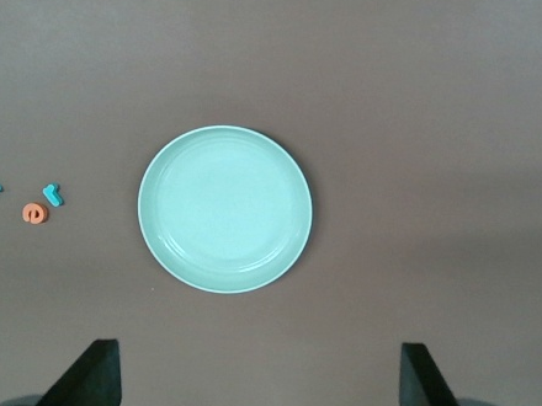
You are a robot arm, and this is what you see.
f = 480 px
In this image, the depth of the green plate at (226, 208) is roughly 22.4 in.
The estimated depth of the point at (355, 252) from the camera is 22.7 in.
Measured from the camera, the point at (180, 75) is 21.1 in away.
The green plate at (226, 208) and the point at (49, 20) are 11.3 in apart.
Relative to the camera, the point at (360, 68) is deeper than the point at (83, 383) by 15.5 in.
